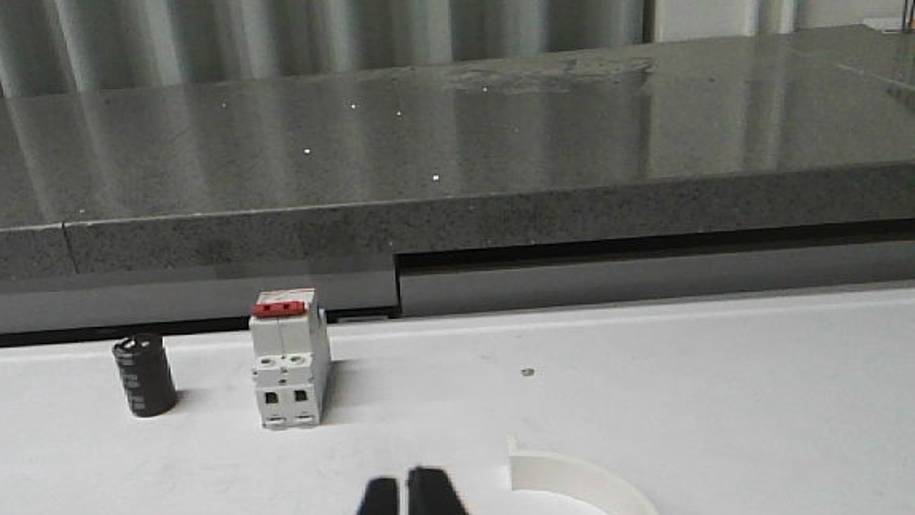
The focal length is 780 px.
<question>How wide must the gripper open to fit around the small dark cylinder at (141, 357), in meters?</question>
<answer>0.027 m</answer>
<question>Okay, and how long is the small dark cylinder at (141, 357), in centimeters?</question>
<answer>5.2 cm</answer>
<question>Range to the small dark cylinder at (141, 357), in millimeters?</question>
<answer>481 mm</answer>
